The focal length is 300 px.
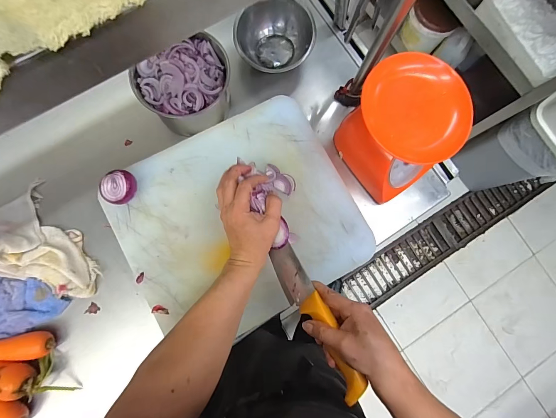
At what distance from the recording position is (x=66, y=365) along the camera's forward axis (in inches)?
19.56

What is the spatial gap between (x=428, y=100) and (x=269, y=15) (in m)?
0.338

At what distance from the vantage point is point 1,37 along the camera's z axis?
0.133 metres

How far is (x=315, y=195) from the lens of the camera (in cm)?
53.7

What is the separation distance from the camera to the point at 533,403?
1.387 metres

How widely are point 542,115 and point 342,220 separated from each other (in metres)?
0.910

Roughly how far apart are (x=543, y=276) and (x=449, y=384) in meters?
0.697

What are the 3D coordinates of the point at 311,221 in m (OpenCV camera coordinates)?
(0.060, 0.022, 0.531)

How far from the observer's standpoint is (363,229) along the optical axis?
1.749 ft

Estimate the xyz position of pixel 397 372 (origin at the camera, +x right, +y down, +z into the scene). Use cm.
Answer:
(13.7, 18.7, 34.2)

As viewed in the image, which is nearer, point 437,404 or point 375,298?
point 437,404

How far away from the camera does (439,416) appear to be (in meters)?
0.329

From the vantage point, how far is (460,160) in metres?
1.353

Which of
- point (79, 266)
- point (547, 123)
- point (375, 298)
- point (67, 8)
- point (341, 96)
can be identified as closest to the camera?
point (67, 8)

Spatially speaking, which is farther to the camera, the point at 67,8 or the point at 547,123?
the point at 547,123

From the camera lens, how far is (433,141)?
43.3cm

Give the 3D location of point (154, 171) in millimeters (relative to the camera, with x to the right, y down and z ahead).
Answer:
(-215, -65, 521)

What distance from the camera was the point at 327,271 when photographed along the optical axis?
0.526 metres

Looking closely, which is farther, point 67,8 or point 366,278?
point 366,278

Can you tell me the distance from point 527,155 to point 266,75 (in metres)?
1.030

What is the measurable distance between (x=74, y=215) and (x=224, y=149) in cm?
30.1

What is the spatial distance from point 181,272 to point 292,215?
214 mm

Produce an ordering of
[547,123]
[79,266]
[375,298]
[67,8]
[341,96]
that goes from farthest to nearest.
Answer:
[375,298]
[547,123]
[341,96]
[79,266]
[67,8]
